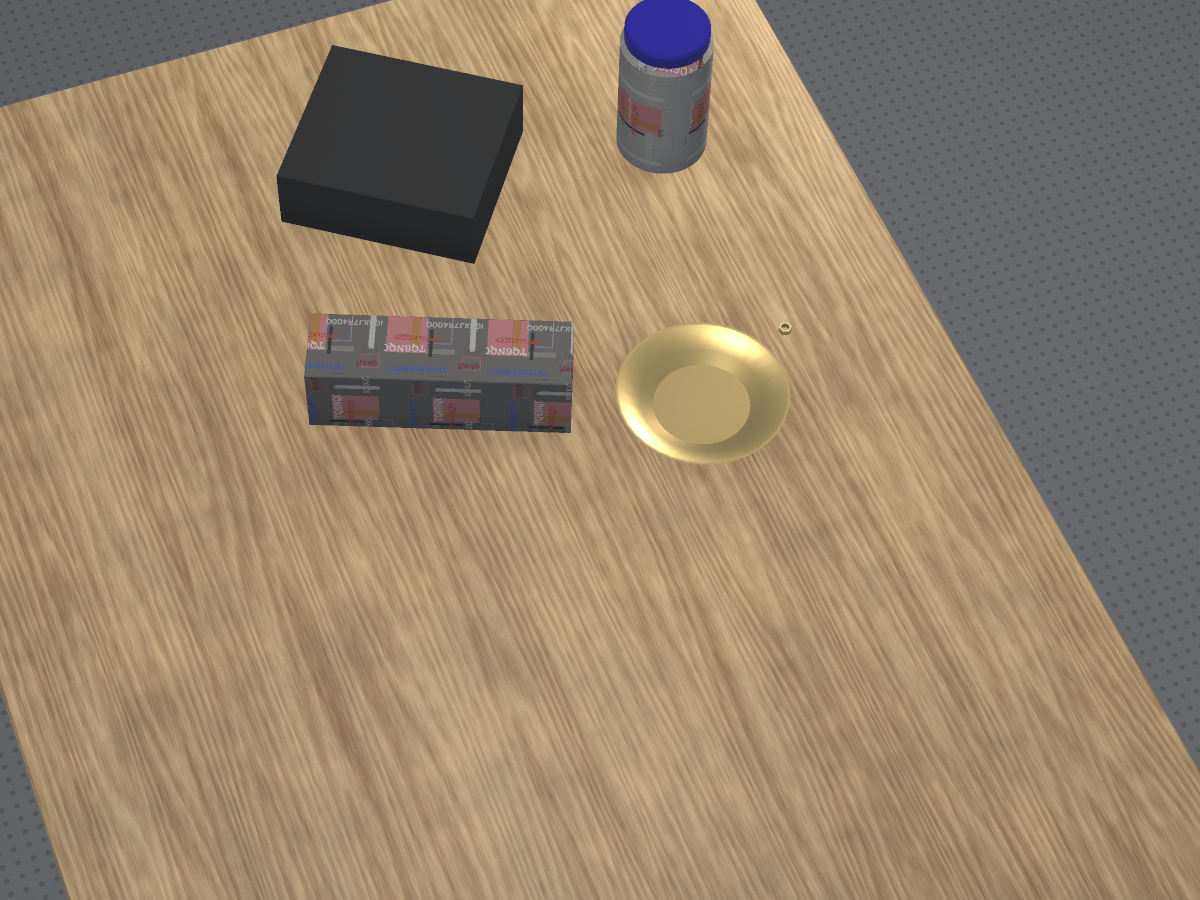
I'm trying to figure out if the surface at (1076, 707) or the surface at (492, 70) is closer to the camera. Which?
the surface at (1076, 707)
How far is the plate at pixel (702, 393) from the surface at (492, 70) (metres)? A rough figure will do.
0.4 m
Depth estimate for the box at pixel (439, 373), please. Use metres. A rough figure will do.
2.3 m
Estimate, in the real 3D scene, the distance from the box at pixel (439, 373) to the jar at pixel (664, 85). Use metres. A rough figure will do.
0.3 m
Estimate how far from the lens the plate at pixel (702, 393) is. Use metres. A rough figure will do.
2.4 m
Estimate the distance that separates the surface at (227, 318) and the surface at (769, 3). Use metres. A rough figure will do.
1.5 m
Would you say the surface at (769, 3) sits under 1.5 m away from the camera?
no
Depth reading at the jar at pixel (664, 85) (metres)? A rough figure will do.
2.4 m
